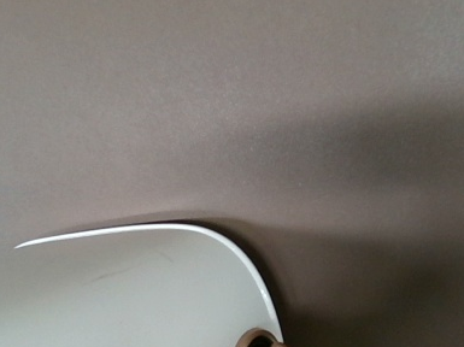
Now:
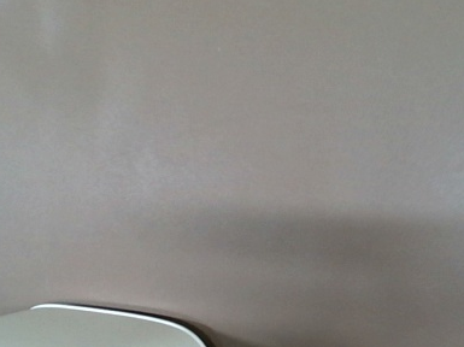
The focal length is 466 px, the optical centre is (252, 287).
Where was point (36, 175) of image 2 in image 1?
out of view
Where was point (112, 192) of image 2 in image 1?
[57, 47]
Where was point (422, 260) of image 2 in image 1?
out of view
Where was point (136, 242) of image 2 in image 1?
[109, 117]
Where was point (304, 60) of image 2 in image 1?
out of view
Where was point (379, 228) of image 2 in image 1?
out of view
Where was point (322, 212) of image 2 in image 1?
out of view
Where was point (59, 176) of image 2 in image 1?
out of view
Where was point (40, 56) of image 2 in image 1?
out of view
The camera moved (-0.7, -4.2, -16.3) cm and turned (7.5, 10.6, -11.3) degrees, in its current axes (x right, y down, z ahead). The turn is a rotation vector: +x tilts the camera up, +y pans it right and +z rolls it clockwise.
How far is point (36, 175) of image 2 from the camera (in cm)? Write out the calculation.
In image 1: out of view, so can't triangulate
Estimated depth ≈ 45.9 cm
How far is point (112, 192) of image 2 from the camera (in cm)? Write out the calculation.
In image 1: (57, 47)
Lens distortion: small
Corrected for the turn = (57, 47) rotated by (-7.5, -10.6, 11.3) degrees = (12, 60)
Disparity in y = 60 - 192 = -132 px
Pixels from centre = 60 - 287 = -227 px
Depth = (focal length × move down - pixels from centre × move ahead) / disparity = (466 × (-4.2) - (-227) × (-16.3)) / (-132) = (-1957.2 - 3700.1) / (-132) = -5657.3 / (-132) = 42.9 cm
